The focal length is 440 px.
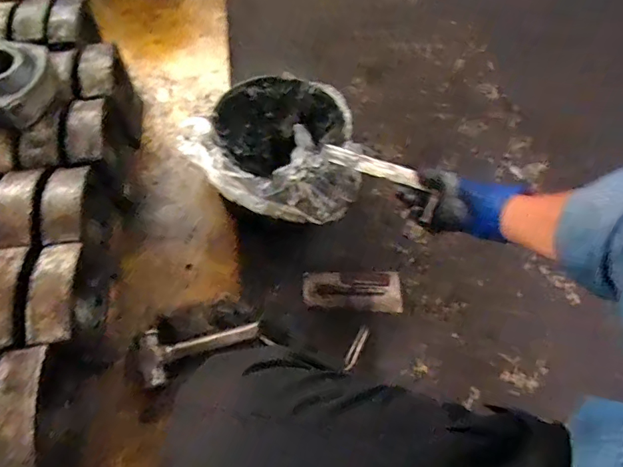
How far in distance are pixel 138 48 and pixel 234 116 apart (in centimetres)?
54.4

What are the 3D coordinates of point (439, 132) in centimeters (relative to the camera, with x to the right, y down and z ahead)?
(35.0, -27.7, 118.1)

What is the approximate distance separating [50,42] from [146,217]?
481 millimetres

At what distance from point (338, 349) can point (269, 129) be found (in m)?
0.510

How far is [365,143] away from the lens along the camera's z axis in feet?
3.488

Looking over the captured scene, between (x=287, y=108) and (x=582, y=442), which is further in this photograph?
(x=287, y=108)

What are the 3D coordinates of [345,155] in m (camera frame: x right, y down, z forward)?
(0.064, -0.149, 0.832)

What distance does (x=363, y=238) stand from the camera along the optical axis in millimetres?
958

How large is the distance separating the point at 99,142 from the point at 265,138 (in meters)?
0.342

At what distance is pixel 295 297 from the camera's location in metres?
0.868

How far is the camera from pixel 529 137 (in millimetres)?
1208

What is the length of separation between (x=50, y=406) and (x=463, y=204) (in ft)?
2.373

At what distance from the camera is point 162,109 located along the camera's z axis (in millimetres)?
1154

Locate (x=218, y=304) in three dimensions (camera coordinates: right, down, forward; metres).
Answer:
(-0.173, 0.132, 0.825)

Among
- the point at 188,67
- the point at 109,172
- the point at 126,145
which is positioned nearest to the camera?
the point at 109,172

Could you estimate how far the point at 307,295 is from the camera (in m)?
0.877

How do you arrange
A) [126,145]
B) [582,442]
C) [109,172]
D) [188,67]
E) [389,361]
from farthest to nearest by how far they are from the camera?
[188,67]
[126,145]
[109,172]
[389,361]
[582,442]

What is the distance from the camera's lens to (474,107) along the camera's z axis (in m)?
1.387

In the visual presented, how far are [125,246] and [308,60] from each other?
935 millimetres

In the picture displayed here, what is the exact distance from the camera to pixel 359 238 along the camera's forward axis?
3.137 ft

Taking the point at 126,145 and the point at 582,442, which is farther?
the point at 126,145

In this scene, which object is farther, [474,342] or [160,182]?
[160,182]

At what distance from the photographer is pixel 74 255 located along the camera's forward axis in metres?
0.696
